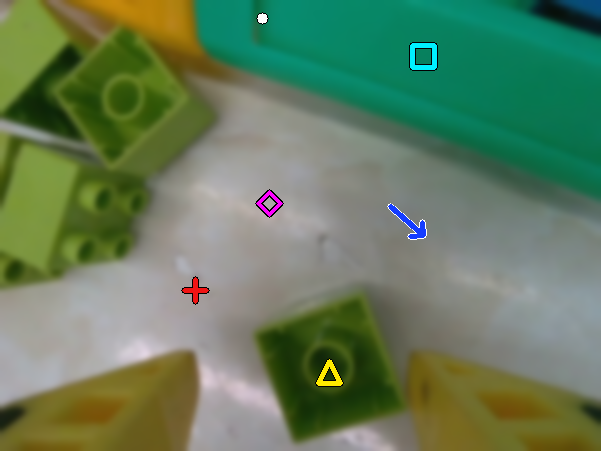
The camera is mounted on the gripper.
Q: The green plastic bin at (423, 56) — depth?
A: About 73 mm.
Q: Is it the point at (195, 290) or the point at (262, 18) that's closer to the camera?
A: I'd say the point at (262, 18).
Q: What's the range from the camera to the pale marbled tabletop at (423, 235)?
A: I'd say 113 mm.
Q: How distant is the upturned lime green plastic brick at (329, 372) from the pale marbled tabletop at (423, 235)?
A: I'd say 49 mm.
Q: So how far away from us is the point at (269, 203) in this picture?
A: 122 mm.
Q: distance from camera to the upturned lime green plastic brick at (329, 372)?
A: 103 mm or so.
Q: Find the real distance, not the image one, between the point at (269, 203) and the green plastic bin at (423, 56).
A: approx 65 mm
